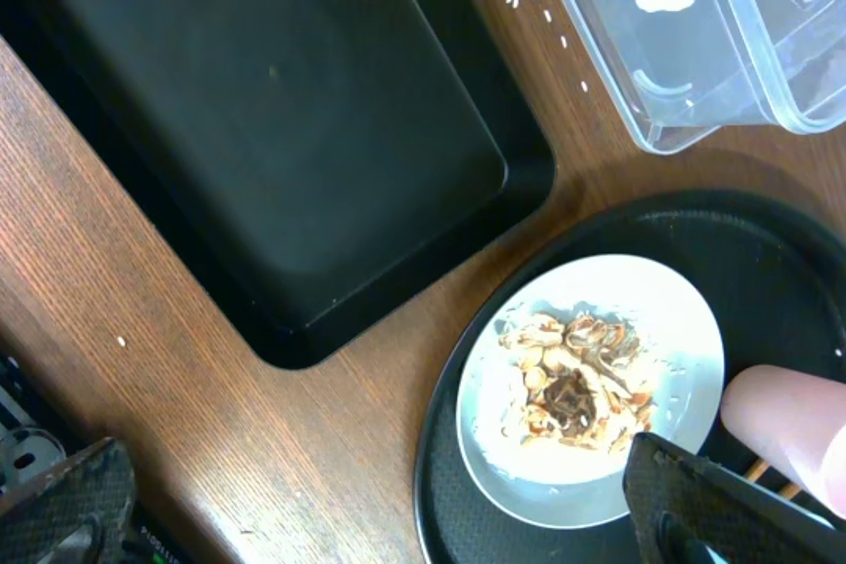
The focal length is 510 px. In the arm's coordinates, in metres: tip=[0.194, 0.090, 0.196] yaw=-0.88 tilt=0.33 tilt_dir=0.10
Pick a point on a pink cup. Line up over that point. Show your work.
Pink cup: at (806, 420)
Where the gripper would land: (316, 275)
Offset right in the picture ≈ 0.286 m
Offset up in the picture ≈ -0.084 m
Picture right, in the arm's axes = (cos(yaw), sin(yaw)) = (cos(-0.88), sin(-0.88)) = (0.637, -0.771)
Picture up, in the arm's axes = (-sin(yaw), cos(yaw)) = (0.771, 0.637)
Move = offset right × picture right + offset up × picture up = 0.286 × (0.637, -0.771) + (-0.084) × (0.771, 0.637) = (0.117, -0.274) m
New position = tip + move = (0.194, 0.090) + (0.117, -0.274) = (0.311, -0.184) m
Distance to move = √(0.117² + (-0.274)²) = 0.298 m
Lined up to begin with (within 0.02 m)? 0.298 ≥ 0.02, so no
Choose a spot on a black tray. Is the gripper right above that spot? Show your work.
Black tray: at (784, 284)
Where the gripper would land: (316, 275)
Offset right in the picture ≈ 0.327 m
Offset up in the picture ≈ -0.012 m
Picture right, in the arm's axes = (cos(yaw), sin(yaw)) = (cos(-0.88), sin(-0.88)) = (0.637, -0.771)
Picture up, in the arm's axes = (-sin(yaw), cos(yaw)) = (0.771, 0.637)
Move = offset right × picture right + offset up × picture up = 0.327 × (0.637, -0.771) + (-0.012) × (0.771, 0.637) = (0.199, -0.260) m
New position = tip + move = (0.194, 0.090) + (0.199, -0.260) = (0.393, -0.170) m
Distance to move = √(0.199² + (-0.260)²) = 0.327 m
Lined up (within 0.02 m)? 0.327 ≥ 0.02, so no
